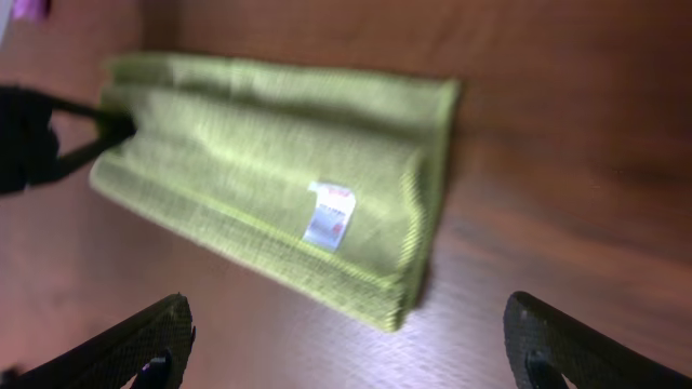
Question: Distance of point <217, 314> from the lens? [inches] Tell me briefly.
Answer: Depth: 10.0 in.

Question: How much extra depth does point <251, 312> have over point <447, 366>? [inches] Tell me briefly.
Answer: Just about 2.8 in.

Question: Depth reading at point <475, 211>? [inches] Tell me briefly.
Answer: 6.1 in, roughly.

Question: Figure out whether point <204, 250> or point <473, 245> is nearer the camera. Tell me briefly.
Answer: Point <473, 245>, it seems.

Question: Based on this photo, what's the distance between point <447, 366> and point <475, 211>? [inches] Tell me briefly.
Answer: Straight line: 3.0 in.

Question: What's the camera's distance to point <187, 256>? [inches] Answer in a sentence.
Answer: The depth is 10.7 in.

